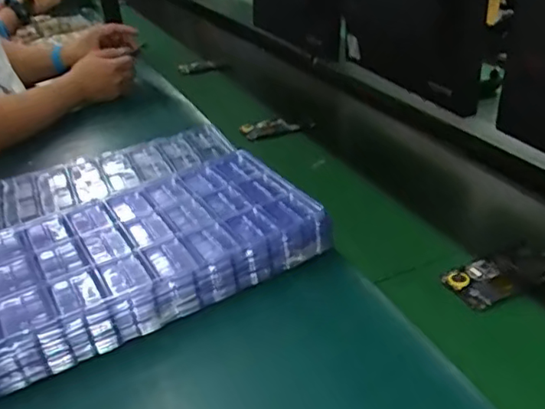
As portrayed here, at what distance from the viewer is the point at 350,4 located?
1.197 metres

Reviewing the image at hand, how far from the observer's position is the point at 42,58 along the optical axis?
1.249m

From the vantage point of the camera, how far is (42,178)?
2.871ft

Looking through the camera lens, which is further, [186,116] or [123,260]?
[186,116]

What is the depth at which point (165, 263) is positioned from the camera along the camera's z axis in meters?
0.604

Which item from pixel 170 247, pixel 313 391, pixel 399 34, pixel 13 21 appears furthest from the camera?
pixel 13 21

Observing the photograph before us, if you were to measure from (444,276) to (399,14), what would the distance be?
57.9 cm

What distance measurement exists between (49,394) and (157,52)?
880 millimetres

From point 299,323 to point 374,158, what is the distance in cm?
69.8

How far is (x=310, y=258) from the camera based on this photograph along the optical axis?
25.07 inches

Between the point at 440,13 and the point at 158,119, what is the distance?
56.0 cm

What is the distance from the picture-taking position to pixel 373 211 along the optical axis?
0.939m

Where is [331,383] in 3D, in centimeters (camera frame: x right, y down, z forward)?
(5.0, 15.0, 49.4)

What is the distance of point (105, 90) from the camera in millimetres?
1193

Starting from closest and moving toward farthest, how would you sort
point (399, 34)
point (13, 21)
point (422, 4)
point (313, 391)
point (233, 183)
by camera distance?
point (313, 391) < point (233, 183) < point (422, 4) < point (399, 34) < point (13, 21)

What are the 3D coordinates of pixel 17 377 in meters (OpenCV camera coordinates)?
(-0.218, 0.148, 0.523)

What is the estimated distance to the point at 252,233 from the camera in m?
0.637

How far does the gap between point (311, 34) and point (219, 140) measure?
15.66 inches

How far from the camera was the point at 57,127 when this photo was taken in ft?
3.520

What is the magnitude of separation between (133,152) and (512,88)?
0.567 m

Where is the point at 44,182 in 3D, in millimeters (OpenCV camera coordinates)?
(-326, -31, 867)

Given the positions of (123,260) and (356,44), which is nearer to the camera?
(123,260)

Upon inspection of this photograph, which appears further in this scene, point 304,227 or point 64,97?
point 64,97
